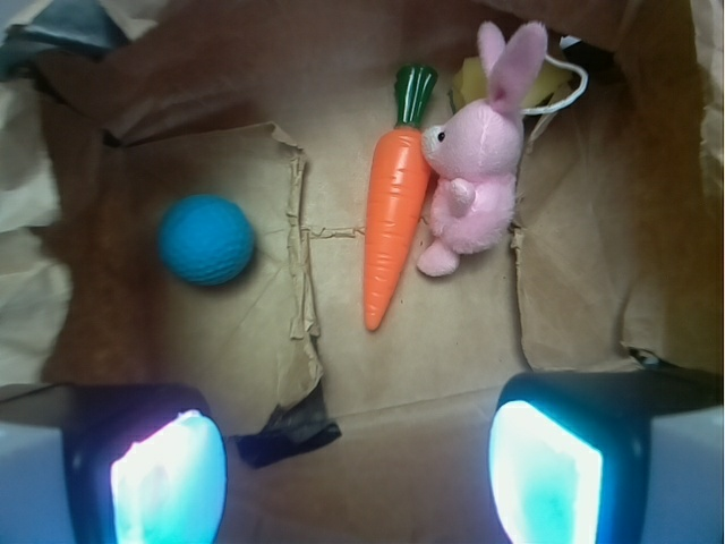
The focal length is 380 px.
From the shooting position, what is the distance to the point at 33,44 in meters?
0.081

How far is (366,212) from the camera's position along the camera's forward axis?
0.602ft

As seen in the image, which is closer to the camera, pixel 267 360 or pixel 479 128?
pixel 479 128

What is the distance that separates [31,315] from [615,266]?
243 millimetres

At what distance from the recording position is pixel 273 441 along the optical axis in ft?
0.585

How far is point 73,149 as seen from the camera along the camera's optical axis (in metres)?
0.144

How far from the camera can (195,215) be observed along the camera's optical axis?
6.14 inches

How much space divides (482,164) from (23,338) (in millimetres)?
155

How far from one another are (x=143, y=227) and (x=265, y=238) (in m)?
0.064

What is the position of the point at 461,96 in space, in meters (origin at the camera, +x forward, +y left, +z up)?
(0.175, -0.056, 0.086)

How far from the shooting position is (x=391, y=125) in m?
0.194

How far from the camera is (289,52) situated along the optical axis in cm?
17.7

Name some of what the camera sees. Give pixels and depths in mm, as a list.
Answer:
- toy carrot (391, 217): 174 mm
- brown paper bag (453, 341): 190 mm
- blue ball (205, 238): 156 mm

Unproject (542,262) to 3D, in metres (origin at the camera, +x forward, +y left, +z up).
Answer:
(0.190, -0.102, 0.008)

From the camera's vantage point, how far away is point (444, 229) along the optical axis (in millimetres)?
165

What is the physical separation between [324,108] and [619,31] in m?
0.134

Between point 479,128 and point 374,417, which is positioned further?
point 374,417

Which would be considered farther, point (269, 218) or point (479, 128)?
point (269, 218)
